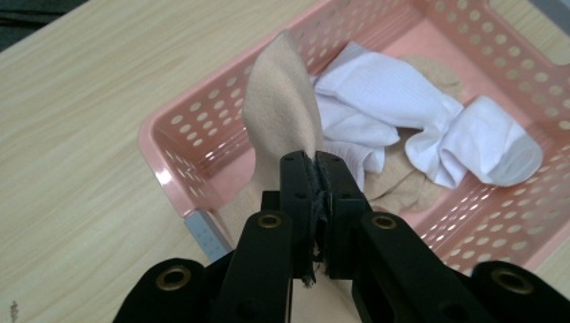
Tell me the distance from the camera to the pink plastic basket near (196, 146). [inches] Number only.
9.5
